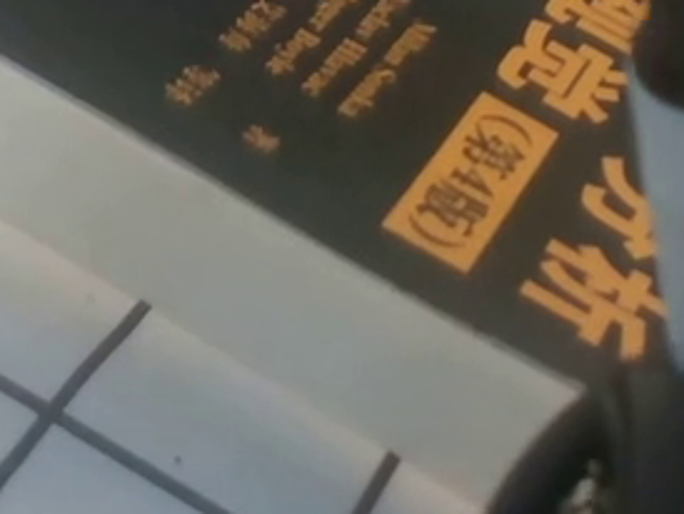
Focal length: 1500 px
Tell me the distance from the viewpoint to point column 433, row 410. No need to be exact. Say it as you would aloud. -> twenty-three centimetres
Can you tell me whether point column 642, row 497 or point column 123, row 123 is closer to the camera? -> point column 642, row 497
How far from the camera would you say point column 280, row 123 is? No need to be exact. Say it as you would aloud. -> twenty-four centimetres
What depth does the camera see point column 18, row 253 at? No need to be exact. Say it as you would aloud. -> twenty-five centimetres
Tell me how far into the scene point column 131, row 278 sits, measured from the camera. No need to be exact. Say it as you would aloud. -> twenty-five centimetres
